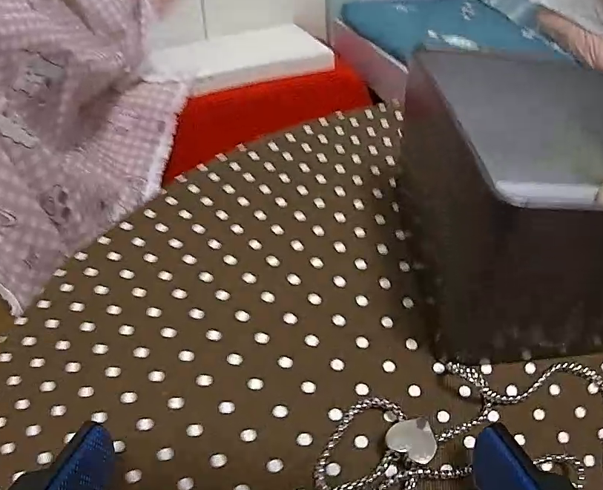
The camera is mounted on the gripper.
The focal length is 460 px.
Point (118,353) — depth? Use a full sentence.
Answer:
The camera is separated from point (118,353) by 0.145 m.
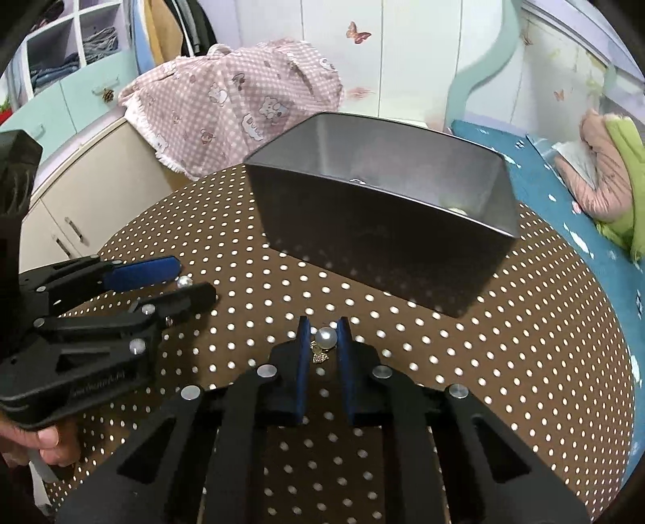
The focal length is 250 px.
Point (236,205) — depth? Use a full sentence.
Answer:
The camera is separated from point (236,205) by 0.213 m.
